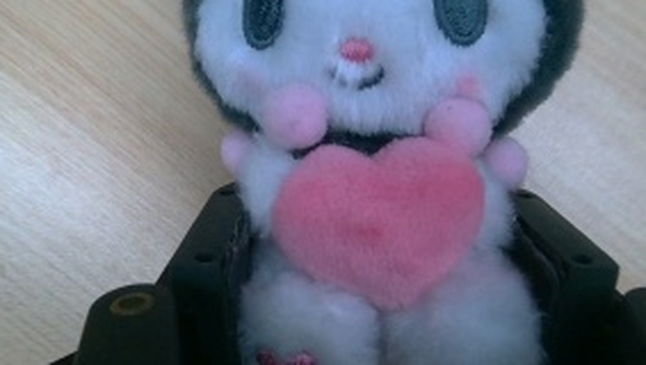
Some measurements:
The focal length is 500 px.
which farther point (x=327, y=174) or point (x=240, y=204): Point (x=240, y=204)
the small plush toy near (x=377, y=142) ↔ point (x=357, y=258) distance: 20 millimetres
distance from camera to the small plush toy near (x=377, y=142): 77 millimetres
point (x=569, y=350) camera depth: 73 millimetres
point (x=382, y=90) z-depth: 74 millimetres
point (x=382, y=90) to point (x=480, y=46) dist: 15 millimetres
